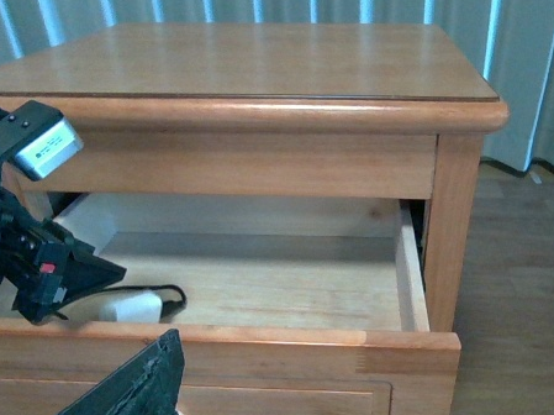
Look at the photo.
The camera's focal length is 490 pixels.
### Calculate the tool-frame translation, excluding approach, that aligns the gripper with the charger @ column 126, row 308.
left 198 mm; down 210 mm

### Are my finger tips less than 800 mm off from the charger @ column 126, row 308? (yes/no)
yes

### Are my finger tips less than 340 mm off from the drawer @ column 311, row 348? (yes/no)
yes

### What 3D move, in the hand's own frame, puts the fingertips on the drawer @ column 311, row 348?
left 23 mm; down 135 mm; forward 140 mm

